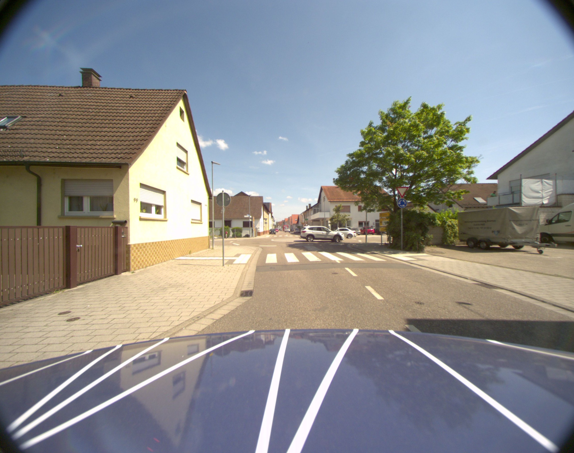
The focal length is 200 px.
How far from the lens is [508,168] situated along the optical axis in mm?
20584

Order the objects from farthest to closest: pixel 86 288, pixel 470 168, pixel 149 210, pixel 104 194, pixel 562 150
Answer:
pixel 562 150
pixel 470 168
pixel 149 210
pixel 104 194
pixel 86 288

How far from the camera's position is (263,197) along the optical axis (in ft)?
138

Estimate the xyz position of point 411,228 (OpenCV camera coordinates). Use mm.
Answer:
(8258, 4, 13460)

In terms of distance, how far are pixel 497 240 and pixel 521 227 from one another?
1124 millimetres

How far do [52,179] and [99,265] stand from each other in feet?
11.9

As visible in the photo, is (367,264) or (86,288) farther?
(367,264)

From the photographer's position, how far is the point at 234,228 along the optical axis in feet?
104

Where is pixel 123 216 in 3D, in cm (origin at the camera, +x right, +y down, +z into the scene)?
(-559, -41, 684)

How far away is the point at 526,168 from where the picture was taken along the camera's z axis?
19.2 meters

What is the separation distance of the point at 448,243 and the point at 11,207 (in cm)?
2143

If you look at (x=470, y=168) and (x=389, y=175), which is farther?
(x=389, y=175)

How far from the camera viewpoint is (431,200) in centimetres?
1222

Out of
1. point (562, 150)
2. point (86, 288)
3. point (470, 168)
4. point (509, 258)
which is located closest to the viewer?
point (86, 288)

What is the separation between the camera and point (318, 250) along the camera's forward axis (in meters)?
13.3

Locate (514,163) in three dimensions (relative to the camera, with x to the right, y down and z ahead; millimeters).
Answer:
(22540, -6512, 20052)

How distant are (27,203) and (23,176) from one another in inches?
35.0

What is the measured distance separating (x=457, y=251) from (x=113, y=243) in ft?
54.9

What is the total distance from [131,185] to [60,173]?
2.16 meters

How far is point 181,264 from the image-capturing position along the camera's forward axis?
9085 millimetres

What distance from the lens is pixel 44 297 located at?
4.51 m

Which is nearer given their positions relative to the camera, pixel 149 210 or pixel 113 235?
pixel 113 235

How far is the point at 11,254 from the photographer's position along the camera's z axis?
156 inches
